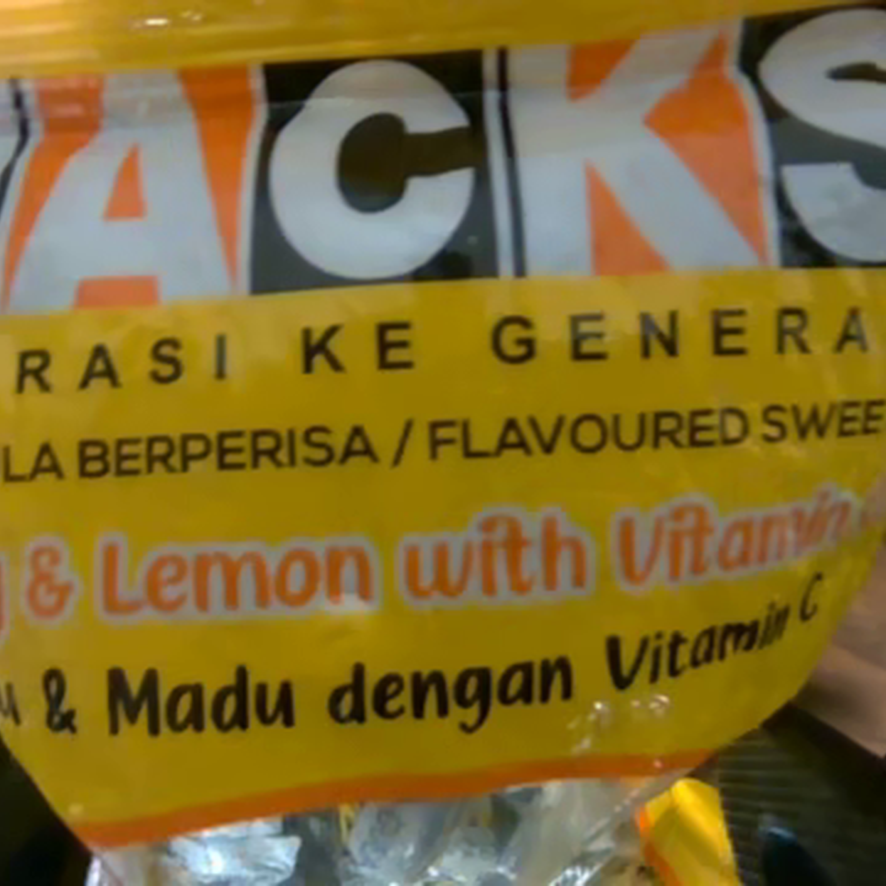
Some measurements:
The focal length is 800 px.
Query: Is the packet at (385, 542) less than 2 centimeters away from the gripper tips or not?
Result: no
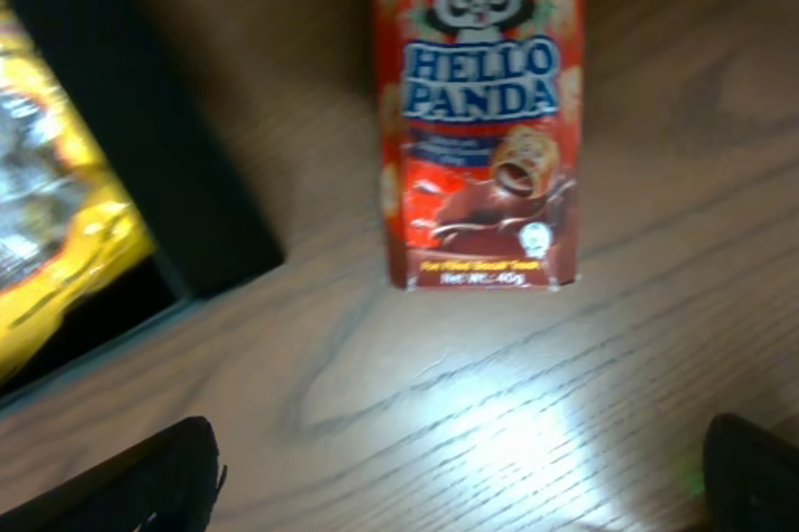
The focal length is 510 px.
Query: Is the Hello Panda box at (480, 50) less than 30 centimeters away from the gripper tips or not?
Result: yes
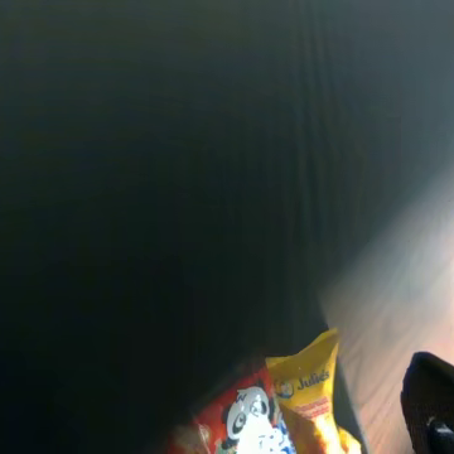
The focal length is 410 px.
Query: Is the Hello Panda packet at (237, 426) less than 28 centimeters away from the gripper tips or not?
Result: yes
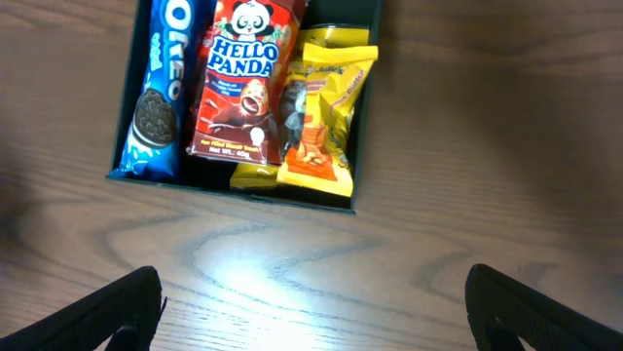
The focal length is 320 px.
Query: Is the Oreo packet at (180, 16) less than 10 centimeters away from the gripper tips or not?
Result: no
